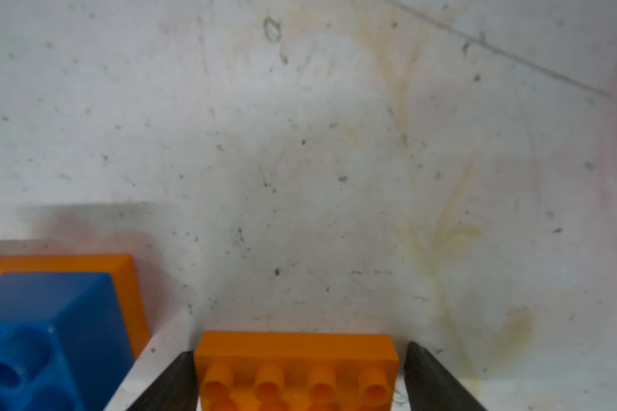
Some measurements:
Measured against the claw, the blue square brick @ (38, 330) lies left.
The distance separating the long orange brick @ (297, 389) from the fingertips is 0.8 centimeters.
